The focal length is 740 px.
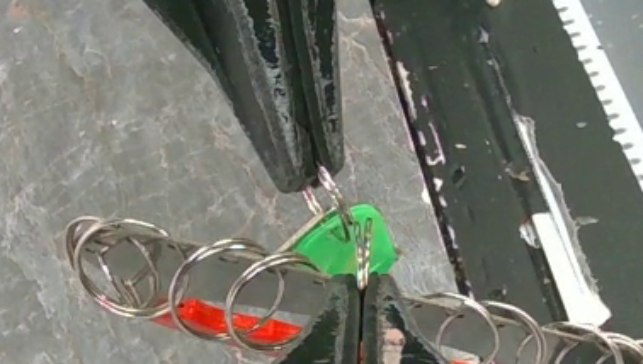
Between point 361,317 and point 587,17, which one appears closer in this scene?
point 361,317

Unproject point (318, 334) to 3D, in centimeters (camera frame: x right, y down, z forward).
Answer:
(0.0, 2.3, 11.2)

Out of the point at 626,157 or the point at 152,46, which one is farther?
the point at 152,46

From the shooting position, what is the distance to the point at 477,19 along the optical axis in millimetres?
489

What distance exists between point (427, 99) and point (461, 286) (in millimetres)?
127

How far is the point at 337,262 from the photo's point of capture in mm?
146

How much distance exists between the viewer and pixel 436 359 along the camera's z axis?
0.325 feet

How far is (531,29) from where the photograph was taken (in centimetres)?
47.4

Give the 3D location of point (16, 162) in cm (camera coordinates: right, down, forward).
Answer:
(-21.1, -1.3, 52.6)

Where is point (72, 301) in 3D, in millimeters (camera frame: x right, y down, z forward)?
(-154, 75, 465)

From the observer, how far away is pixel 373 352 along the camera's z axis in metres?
0.104

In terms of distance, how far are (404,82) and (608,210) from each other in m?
0.155

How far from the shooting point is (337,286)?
5.48 inches

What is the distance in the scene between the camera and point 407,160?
0.456 m

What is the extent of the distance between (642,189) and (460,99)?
0.125 m

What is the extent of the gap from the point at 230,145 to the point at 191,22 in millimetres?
347

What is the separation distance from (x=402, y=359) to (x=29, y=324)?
417 millimetres

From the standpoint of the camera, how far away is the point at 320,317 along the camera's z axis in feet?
0.394

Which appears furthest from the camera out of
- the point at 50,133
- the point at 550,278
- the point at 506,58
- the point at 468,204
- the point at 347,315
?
the point at 50,133

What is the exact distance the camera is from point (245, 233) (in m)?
0.459

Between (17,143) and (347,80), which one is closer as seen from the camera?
(347,80)

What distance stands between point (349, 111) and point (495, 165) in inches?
4.06

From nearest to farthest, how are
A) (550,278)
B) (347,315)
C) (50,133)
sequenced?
(347,315)
(550,278)
(50,133)
